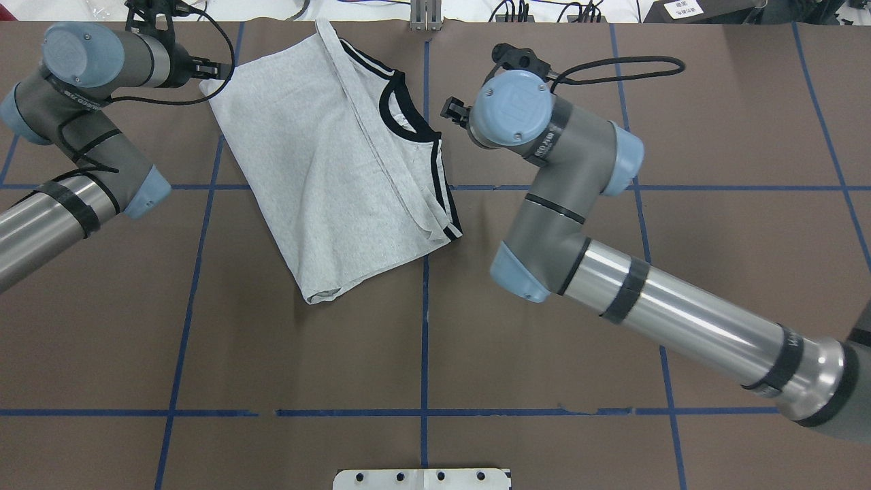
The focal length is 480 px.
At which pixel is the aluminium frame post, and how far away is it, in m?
(425, 15), 0.991 m
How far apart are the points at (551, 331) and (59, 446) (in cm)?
79.6
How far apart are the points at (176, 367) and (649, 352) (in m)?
0.779
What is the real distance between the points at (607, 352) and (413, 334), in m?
0.326
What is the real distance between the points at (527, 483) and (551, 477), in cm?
4.0
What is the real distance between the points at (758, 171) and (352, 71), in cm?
81.8
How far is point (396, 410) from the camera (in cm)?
76.0
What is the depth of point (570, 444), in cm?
74.1
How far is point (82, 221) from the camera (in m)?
0.616
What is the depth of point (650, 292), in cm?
50.2
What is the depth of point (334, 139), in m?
0.927
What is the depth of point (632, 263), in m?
0.518
